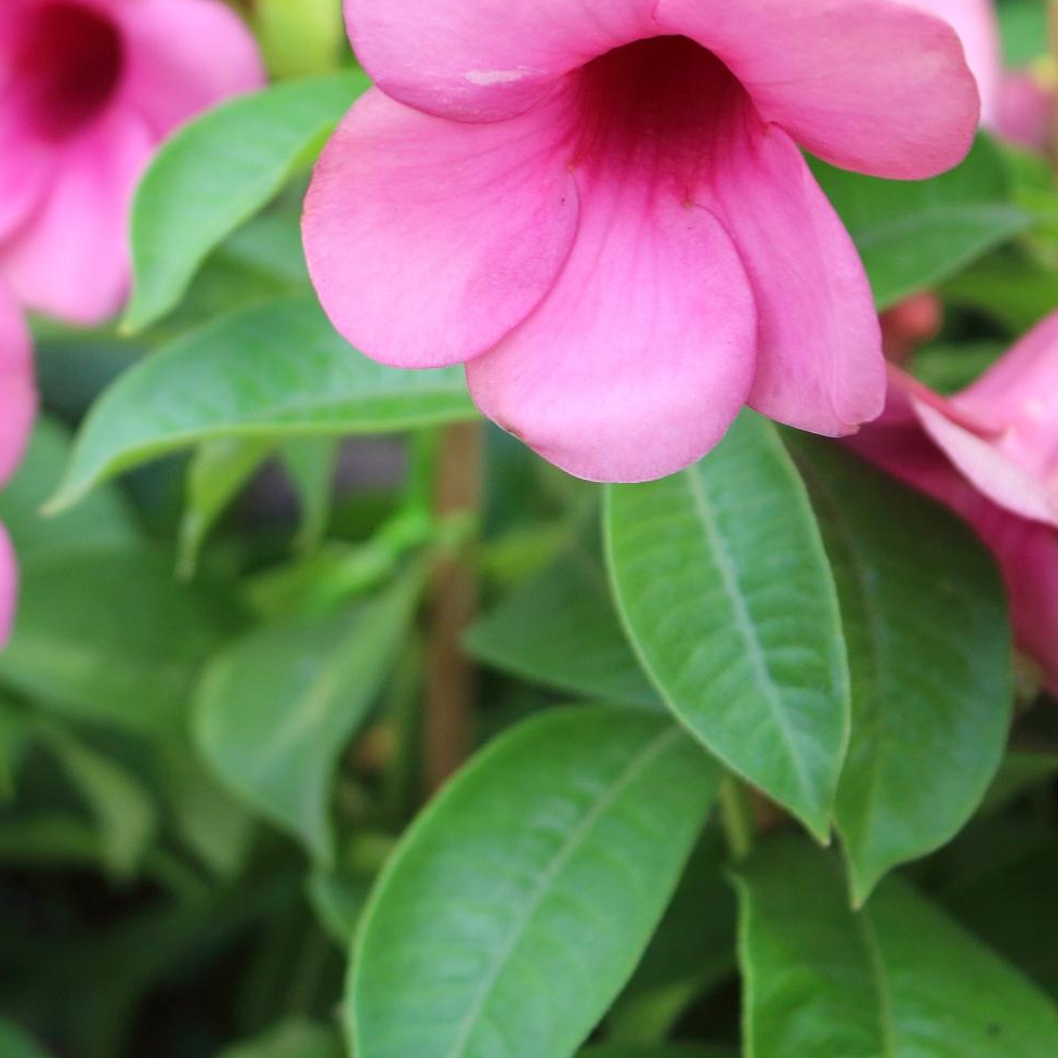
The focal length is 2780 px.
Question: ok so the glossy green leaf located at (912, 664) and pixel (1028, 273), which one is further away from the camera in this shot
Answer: Pixel (1028, 273)

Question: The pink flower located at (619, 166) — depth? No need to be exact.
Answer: Roughly 31 cm

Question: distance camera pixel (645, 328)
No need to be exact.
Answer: Roughly 29 cm

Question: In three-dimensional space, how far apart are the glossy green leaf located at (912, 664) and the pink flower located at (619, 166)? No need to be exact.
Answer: Roughly 7 cm

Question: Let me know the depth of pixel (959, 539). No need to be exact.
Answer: Roughly 34 cm

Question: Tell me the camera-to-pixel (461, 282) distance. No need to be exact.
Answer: Roughly 30 cm

